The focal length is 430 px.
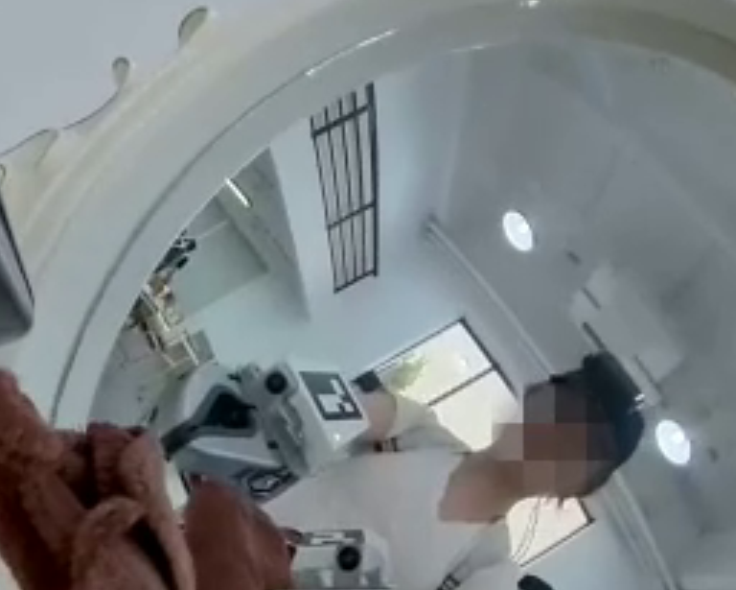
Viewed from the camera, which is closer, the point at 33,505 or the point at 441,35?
the point at 33,505

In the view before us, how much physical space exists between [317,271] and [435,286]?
1901 mm

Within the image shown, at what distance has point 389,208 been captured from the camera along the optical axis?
607.4cm

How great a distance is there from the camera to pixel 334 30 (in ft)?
0.878

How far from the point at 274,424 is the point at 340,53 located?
247mm

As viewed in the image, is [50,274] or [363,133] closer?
[50,274]

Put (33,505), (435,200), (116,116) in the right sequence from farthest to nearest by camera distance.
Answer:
1. (435,200)
2. (116,116)
3. (33,505)

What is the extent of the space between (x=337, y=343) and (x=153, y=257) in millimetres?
6313

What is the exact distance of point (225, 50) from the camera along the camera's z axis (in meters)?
0.242

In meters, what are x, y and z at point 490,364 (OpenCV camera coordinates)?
(1.801, 0.944, 6.842)

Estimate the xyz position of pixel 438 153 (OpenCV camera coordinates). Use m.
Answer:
(0.903, -1.700, 5.804)

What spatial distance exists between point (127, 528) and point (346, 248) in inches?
240.23

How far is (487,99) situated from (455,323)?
319.9cm

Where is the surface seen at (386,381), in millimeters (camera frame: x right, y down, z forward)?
(300, 1222, 6589)

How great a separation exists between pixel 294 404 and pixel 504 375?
676.5cm

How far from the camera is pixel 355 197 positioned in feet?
18.107

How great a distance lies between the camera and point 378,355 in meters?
6.589

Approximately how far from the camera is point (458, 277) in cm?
715.6

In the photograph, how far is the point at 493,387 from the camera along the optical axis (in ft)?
22.061

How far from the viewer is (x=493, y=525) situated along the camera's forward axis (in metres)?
0.677

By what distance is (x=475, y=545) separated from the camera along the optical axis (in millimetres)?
641

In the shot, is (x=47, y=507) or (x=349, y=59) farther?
(x=349, y=59)

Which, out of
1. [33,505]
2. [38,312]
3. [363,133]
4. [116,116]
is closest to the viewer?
[33,505]
